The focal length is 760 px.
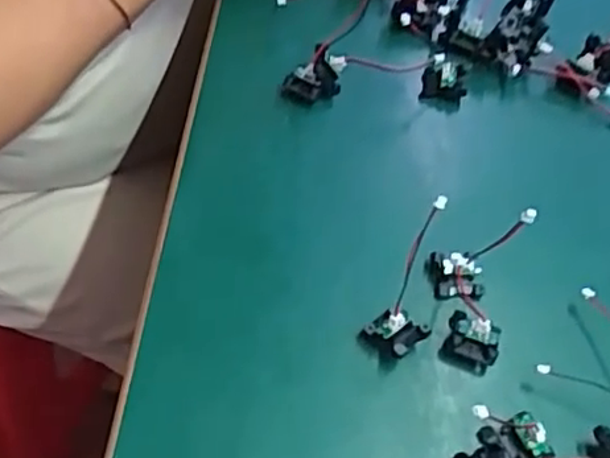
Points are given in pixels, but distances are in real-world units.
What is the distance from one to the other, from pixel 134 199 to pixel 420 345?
278 millimetres

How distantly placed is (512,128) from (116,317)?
291mm

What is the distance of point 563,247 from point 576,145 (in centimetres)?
8.3

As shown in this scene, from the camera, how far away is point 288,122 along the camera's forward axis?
16.60 inches

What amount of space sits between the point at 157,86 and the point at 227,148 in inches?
5.83

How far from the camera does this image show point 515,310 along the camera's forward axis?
0.37 m

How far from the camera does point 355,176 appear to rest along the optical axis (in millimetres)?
405

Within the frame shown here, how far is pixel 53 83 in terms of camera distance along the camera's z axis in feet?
1.38

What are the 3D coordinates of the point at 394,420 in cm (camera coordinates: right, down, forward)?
(3.6, 8.1, 33.0)

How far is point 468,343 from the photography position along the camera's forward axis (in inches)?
13.74

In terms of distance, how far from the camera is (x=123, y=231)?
545 mm

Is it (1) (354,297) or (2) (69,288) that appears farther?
(2) (69,288)

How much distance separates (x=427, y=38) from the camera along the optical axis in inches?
19.00

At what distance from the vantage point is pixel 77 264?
0.54 metres

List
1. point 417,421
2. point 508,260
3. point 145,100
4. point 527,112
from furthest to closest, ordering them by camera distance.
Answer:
point 145,100
point 527,112
point 508,260
point 417,421

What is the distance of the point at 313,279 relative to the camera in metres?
0.36

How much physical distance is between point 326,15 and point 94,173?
19.2cm

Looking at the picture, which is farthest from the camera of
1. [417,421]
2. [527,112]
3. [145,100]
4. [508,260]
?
[145,100]

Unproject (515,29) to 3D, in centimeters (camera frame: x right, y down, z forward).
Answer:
(11.2, -10.9, 46.5)

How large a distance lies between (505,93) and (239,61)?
0.493 ft

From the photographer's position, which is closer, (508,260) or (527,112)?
(508,260)

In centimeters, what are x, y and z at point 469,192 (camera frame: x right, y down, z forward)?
(8.0, -1.8, 41.7)
